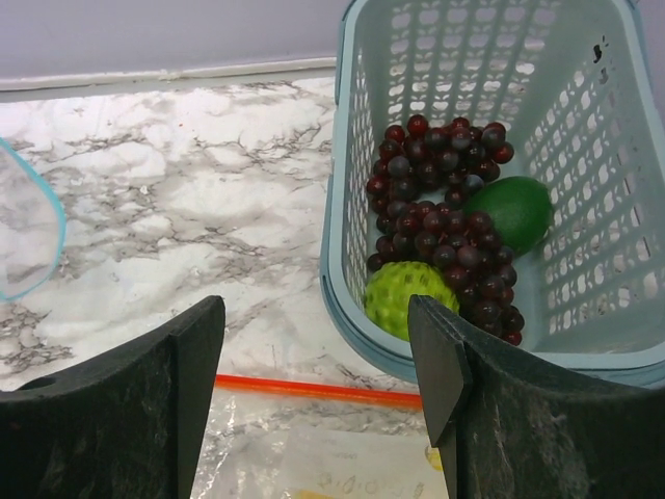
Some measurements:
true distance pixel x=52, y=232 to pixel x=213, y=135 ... 8.1 inches
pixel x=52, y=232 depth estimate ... 17.6 inches
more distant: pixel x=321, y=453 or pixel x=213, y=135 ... pixel x=213, y=135
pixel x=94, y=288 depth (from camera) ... 16.4 inches
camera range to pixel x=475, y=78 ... 14.6 inches
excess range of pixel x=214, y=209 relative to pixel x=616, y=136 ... 6.6 inches
